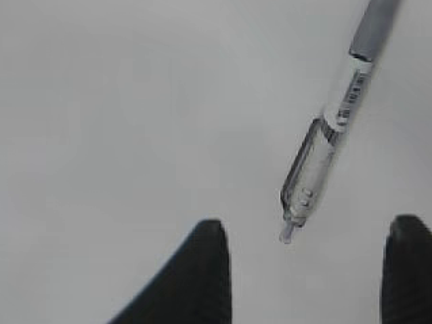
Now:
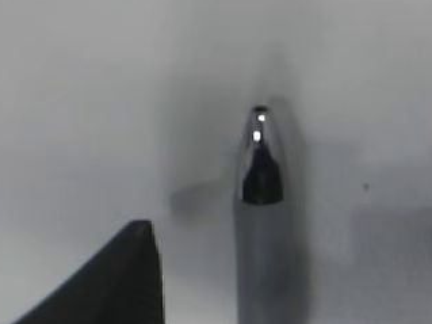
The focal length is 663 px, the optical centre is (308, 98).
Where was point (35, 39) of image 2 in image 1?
out of view
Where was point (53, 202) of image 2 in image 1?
out of view
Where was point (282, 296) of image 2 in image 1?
[385, 17]
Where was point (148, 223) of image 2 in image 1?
on the gripper
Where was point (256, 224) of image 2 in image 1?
out of view
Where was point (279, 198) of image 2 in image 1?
out of view
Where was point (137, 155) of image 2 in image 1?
out of view
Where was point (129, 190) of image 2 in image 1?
out of view
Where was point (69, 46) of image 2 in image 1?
out of view
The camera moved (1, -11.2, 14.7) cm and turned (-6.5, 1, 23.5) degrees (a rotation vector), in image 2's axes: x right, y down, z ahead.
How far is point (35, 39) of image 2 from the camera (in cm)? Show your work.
Match in image 1: out of view, so can't triangulate
Depth ≈ 12.0 cm
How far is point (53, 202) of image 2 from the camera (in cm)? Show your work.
Match in image 1: out of view, so can't triangulate
Depth ≈ 13.3 cm
